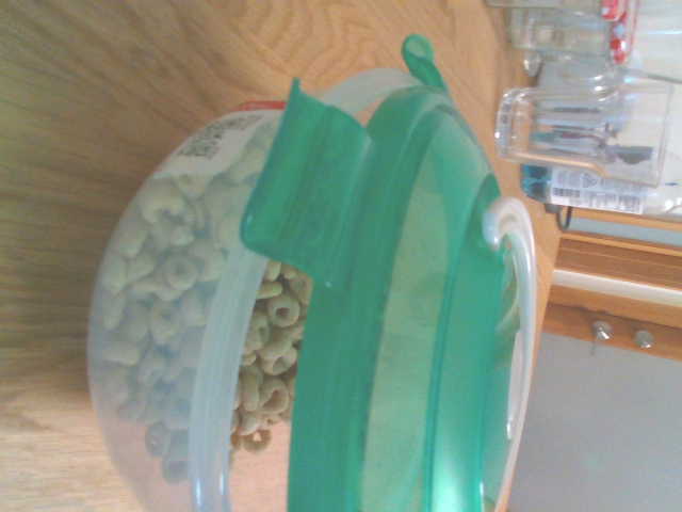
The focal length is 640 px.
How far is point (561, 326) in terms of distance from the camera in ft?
8.61

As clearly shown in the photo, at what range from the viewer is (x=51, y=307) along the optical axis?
201 millimetres

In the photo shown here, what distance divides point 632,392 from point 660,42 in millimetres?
2153

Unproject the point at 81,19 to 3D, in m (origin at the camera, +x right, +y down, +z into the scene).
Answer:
(-0.078, -0.069, 0.195)

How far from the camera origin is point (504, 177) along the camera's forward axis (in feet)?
2.04

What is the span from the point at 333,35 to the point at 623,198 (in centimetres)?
43.5

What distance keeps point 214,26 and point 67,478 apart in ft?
0.55

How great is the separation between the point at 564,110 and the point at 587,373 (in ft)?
7.21

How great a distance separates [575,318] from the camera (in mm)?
2614

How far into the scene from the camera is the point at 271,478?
327 mm

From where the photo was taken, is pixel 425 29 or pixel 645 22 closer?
pixel 425 29

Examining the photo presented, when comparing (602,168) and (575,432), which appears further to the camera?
(575,432)

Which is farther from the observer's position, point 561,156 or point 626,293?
point 626,293

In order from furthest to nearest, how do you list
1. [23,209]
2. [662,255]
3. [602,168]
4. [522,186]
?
1. [662,255]
2. [522,186]
3. [602,168]
4. [23,209]

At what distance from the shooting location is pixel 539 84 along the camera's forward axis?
650 millimetres

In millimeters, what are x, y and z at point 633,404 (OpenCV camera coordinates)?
(1079, 572, 2420)

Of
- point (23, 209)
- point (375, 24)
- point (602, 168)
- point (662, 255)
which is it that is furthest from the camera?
point (662, 255)

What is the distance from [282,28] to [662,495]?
2.48 metres

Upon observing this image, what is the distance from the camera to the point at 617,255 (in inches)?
89.59

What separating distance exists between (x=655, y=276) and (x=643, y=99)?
1858mm

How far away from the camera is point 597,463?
7.831ft

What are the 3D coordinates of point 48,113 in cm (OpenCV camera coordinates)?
(-8.5, -4.0, 18.9)

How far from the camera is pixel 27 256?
0.624 feet
